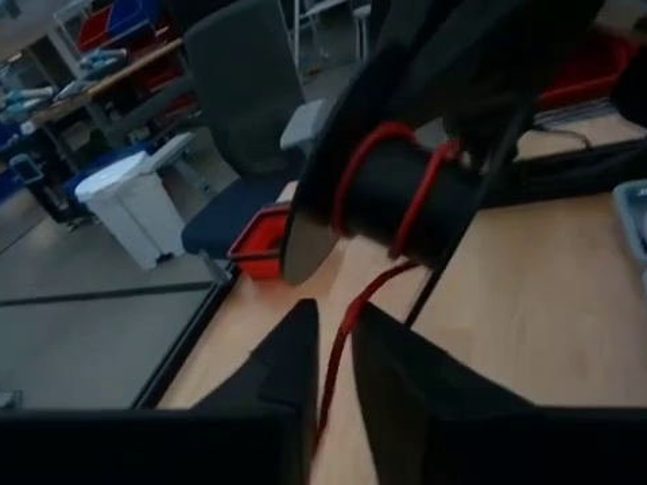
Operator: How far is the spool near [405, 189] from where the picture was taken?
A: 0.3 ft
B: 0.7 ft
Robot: A
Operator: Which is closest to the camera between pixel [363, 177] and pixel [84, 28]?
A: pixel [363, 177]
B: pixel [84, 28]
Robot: A
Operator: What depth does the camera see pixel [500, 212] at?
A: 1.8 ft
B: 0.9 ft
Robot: A
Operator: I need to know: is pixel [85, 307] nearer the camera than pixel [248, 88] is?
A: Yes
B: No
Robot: B
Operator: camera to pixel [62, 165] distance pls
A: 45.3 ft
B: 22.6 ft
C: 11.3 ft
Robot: C
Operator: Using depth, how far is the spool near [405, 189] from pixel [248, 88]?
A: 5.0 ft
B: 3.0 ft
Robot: A
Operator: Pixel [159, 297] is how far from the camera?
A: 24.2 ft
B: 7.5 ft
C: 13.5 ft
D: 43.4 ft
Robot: B
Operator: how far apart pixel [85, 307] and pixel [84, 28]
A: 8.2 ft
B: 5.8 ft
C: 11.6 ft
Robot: C
